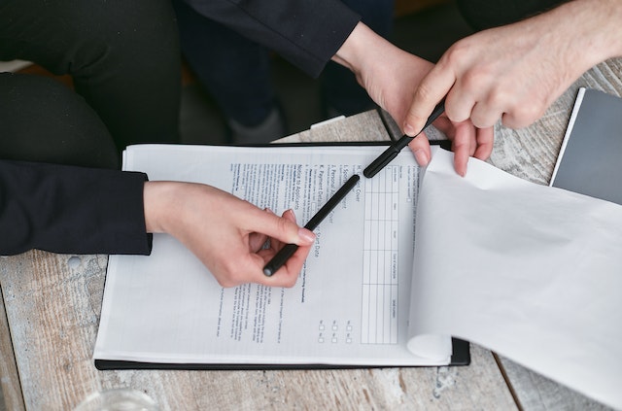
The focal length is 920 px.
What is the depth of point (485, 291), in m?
0.760
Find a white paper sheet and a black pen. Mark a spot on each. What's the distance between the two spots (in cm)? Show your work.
White paper sheet: at (275, 318), depth ≈ 80.3 cm
Black pen: at (310, 226), depth ≈ 82.4 cm
Gap across the image ≈ 8.5 cm
Depth gap = 82.4 − 80.3 = 2.1 cm
Distance = √(gap across the image² + depth gap²) = √(8.5² + 2.1²) = 8.8 cm
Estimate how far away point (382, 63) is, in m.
0.916
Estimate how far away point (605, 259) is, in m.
0.774
